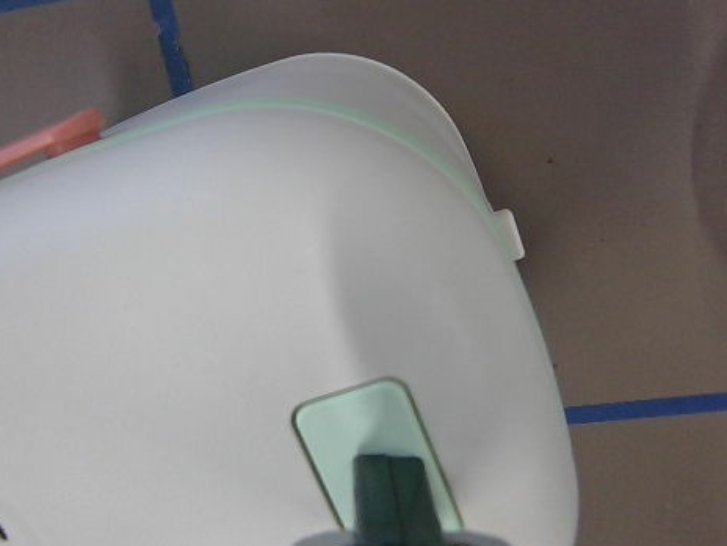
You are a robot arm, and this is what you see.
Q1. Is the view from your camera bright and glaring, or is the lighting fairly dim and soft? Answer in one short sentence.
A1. The lighting is fairly dim and soft.

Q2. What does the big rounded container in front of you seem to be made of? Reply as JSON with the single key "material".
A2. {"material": "plastic"}

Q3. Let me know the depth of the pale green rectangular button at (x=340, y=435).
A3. around 15.2 centimetres

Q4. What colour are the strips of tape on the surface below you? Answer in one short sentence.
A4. The strips of tape are blue.

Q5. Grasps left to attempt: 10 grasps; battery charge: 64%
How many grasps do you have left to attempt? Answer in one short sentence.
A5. I have 10 grasps left to attempt.

